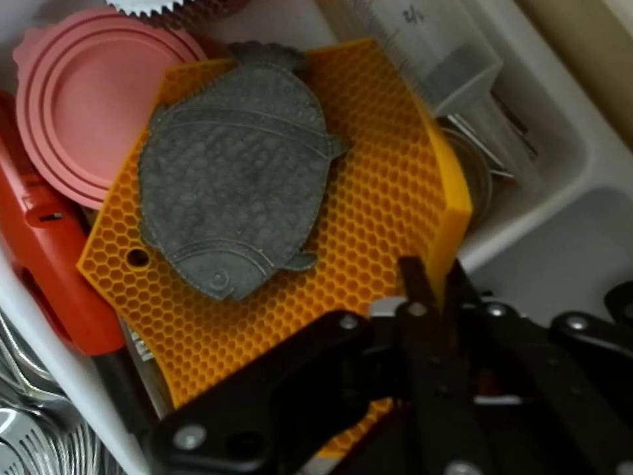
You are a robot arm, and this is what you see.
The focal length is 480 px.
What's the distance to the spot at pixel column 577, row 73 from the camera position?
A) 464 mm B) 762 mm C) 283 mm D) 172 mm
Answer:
D) 172 mm
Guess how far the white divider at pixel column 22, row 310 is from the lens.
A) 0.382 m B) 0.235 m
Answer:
B) 0.235 m
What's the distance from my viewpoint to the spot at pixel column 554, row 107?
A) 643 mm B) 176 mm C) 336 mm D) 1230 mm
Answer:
B) 176 mm
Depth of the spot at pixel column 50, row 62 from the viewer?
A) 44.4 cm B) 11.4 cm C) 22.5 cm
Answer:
C) 22.5 cm
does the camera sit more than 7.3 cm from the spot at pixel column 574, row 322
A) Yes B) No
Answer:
A) Yes
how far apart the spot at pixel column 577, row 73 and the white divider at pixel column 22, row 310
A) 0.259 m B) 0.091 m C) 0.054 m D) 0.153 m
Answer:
A) 0.259 m
